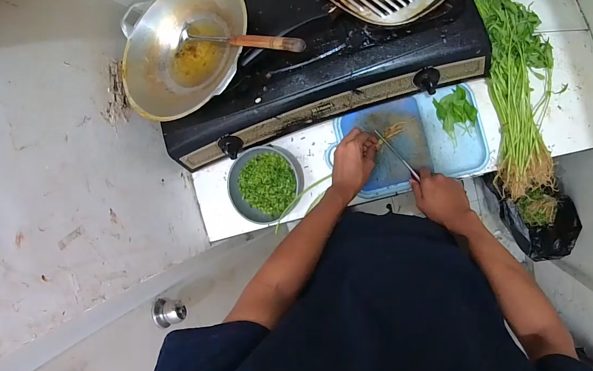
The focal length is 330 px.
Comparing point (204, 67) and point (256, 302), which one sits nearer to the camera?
point (256, 302)

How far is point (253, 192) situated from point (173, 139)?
22.5 cm

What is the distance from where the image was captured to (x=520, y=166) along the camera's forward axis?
1.906 ft

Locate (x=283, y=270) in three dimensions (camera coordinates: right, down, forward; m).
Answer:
(-0.019, 0.113, 0.437)

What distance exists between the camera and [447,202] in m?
0.538

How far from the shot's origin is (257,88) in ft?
2.103

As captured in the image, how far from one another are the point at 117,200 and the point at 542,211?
49.66 inches

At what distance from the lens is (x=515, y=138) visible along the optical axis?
581 mm

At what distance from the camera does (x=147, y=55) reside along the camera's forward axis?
2.122 feet

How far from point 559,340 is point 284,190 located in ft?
1.945

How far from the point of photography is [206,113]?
0.684m

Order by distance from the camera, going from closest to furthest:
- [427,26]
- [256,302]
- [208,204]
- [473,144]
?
[256,302], [427,26], [473,144], [208,204]

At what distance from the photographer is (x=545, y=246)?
2.965ft

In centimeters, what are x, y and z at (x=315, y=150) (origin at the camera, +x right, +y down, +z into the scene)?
(4.1, -7.8, 74.6)

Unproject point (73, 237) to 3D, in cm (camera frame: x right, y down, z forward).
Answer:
(-37.8, 7.1, 45.7)

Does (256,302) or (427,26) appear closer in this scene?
(256,302)

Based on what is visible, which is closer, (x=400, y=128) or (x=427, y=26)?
(x=427, y=26)

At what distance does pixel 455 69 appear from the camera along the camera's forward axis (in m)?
0.590

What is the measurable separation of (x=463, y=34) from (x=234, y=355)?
0.632 m

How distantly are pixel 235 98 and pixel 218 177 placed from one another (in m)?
0.235

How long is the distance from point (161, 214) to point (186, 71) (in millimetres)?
306

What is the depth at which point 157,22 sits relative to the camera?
623 mm

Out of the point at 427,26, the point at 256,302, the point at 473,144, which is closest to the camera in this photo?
the point at 256,302
